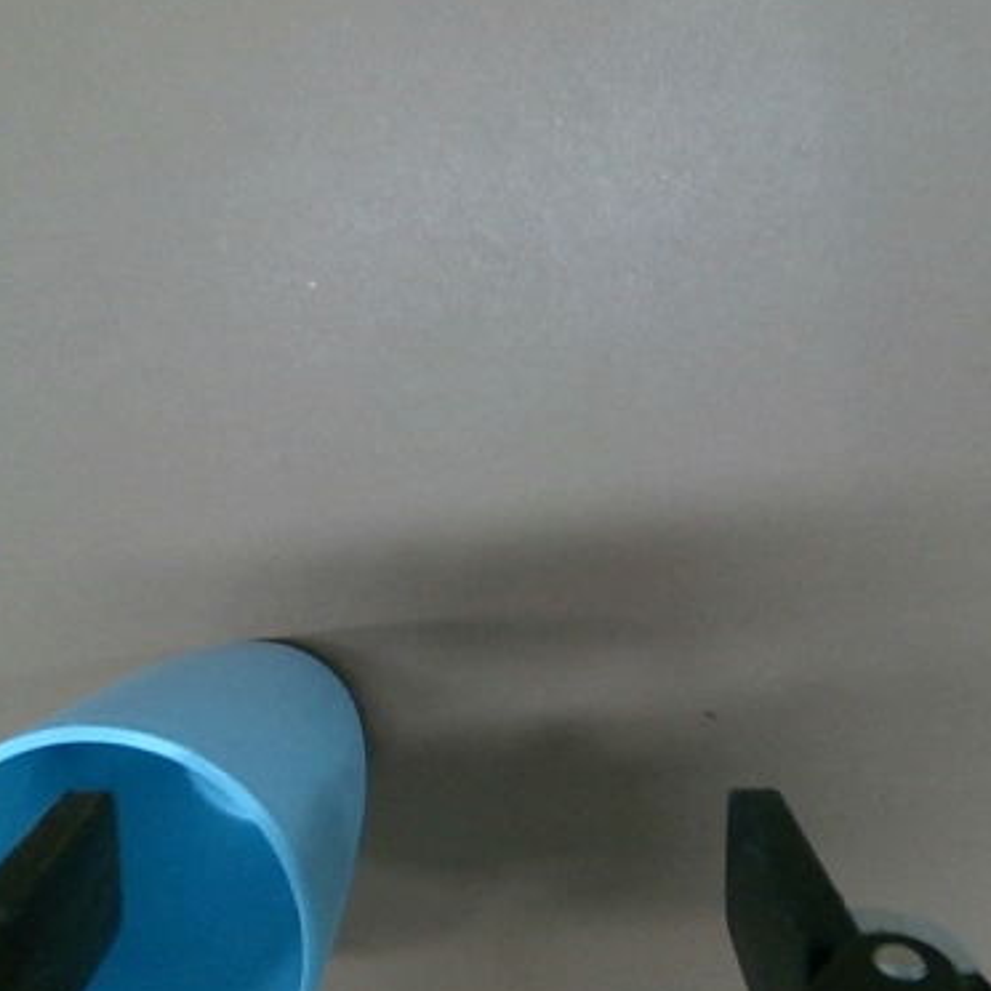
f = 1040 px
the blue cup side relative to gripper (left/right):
left
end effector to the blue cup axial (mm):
14
